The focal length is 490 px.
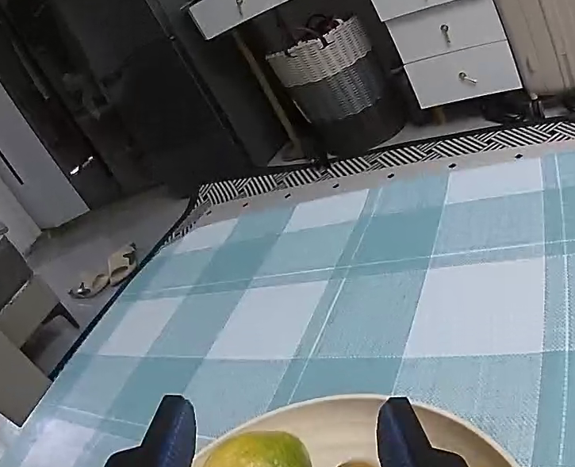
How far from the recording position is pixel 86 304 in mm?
2062

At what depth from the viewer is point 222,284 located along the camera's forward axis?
489 mm

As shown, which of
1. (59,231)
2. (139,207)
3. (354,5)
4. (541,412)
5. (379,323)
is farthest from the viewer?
(59,231)

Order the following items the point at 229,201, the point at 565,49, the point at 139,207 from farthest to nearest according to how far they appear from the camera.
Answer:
1. the point at 139,207
2. the point at 229,201
3. the point at 565,49

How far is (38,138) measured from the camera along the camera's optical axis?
2920 mm

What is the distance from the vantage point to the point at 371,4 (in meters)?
1.749

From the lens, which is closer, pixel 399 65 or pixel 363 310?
pixel 363 310

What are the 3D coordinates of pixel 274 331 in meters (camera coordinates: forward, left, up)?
(0.386, 0.011, -0.078)

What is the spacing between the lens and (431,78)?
1753 millimetres

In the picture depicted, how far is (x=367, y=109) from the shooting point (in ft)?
6.226

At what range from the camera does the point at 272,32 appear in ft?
6.512

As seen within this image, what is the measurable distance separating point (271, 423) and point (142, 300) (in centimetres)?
33.1

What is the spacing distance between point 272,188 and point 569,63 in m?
1.313

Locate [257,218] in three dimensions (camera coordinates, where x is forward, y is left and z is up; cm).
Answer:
(57.1, 3.5, 1.8)

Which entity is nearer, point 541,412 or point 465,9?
point 541,412

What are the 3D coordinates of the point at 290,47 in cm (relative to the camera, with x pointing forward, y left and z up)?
(198.8, -1.4, 79.9)

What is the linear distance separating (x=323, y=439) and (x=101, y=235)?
2770mm

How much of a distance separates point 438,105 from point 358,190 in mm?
1458

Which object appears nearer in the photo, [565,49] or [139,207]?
[565,49]

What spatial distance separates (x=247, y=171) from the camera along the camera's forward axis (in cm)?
226.6

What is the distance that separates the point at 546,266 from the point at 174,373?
310 mm

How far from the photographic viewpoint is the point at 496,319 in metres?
0.280

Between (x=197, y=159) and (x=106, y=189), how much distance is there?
3.206 feet
